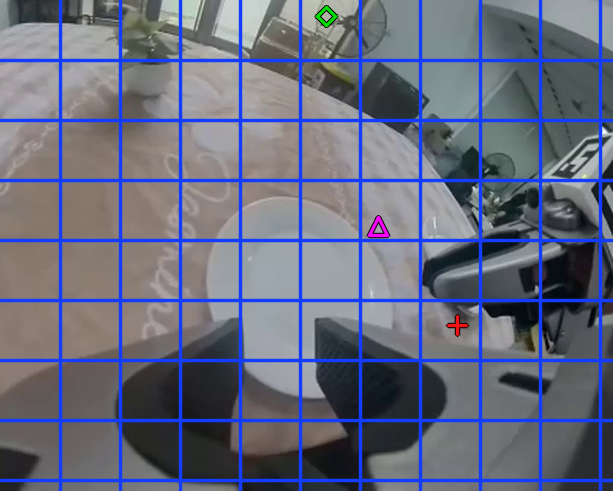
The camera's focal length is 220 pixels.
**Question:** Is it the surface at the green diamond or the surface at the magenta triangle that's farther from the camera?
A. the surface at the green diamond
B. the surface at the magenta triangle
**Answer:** A

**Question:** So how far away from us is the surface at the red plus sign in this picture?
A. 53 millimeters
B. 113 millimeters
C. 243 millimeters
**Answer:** C

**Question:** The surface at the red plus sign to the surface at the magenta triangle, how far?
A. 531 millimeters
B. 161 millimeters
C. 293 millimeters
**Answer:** B

